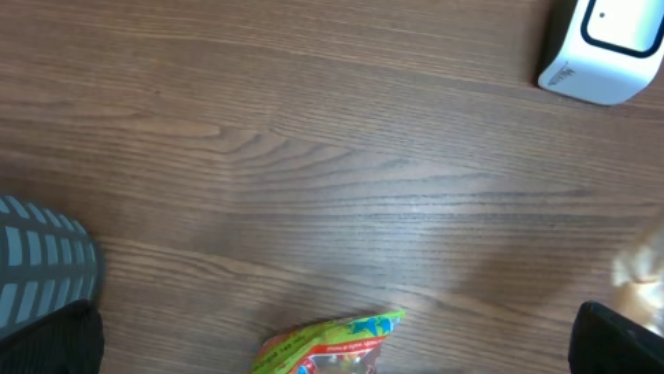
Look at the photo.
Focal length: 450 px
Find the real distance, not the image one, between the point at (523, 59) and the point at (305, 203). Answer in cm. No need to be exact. 27 centimetres
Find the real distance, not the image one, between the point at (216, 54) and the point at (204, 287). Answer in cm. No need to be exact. 23 centimetres
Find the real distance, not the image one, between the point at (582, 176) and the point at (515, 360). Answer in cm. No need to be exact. 19 centimetres
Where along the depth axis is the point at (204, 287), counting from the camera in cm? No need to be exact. 42 centimetres
